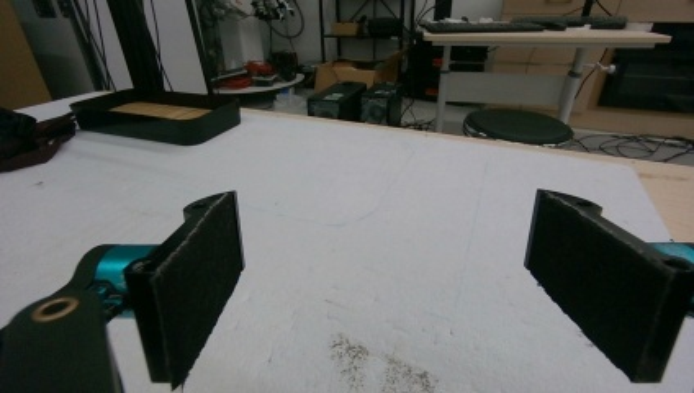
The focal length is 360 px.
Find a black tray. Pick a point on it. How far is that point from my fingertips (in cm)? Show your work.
Where the fingertips would meet: at (374, 216), depth ≈ 11.2 cm
Black tray: at (179, 131), depth ≈ 38.4 cm
Forward = object depth - fingertip depth = 38.4 - 11.2 = 27.2 cm
Right of the fingertips ≈ -19.0 cm
Down from the fingertips ≈ -7.6 cm
Straight-line distance = sqrt(forward^2 + right^2 + down^2) = sqrt(27.2^2 + (-19.0)^2 + (-7.6)^2) = 34.0 cm
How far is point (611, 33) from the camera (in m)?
1.25
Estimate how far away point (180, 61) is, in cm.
157.1
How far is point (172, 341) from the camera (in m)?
0.07
